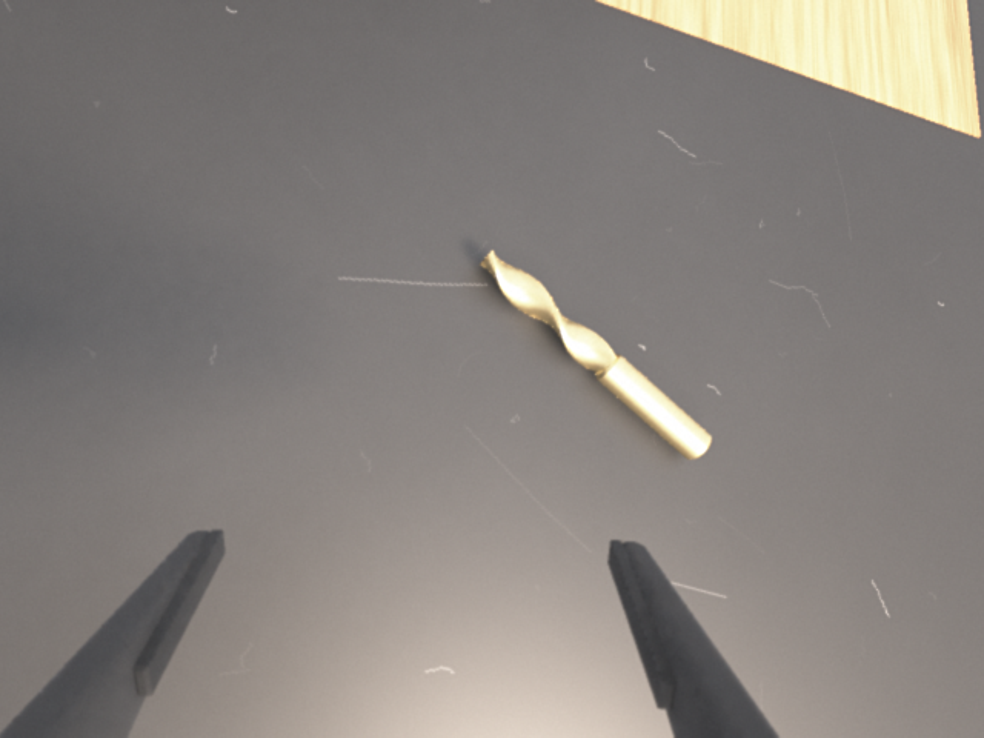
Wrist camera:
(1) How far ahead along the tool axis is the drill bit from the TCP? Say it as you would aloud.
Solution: Nine centimetres.
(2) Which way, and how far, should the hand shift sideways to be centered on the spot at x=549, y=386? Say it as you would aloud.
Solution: Right by three centimetres.
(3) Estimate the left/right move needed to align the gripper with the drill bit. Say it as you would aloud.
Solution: Right by five centimetres.
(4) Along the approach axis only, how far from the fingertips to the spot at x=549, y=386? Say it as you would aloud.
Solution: Nine centimetres.
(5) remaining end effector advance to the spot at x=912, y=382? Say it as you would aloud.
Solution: Thirteen centimetres.
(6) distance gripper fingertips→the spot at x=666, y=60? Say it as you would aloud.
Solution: Twenty centimetres.
